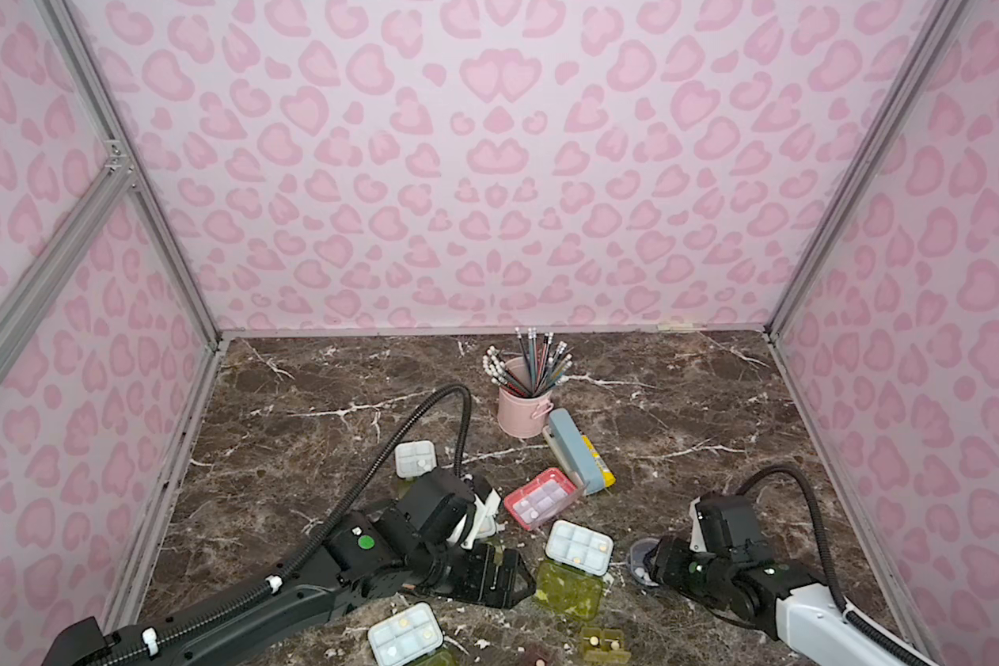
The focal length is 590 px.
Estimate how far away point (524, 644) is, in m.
0.843
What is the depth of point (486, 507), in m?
0.724
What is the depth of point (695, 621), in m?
0.861
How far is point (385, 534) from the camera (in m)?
0.607
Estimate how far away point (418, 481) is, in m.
0.602
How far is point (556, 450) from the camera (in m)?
1.033
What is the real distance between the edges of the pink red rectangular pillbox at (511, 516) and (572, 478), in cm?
12.1
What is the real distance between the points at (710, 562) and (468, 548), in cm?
31.9
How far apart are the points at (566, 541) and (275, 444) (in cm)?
53.7
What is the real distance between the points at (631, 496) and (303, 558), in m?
0.637
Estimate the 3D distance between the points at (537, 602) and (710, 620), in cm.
25.1
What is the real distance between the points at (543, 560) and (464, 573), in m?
0.286
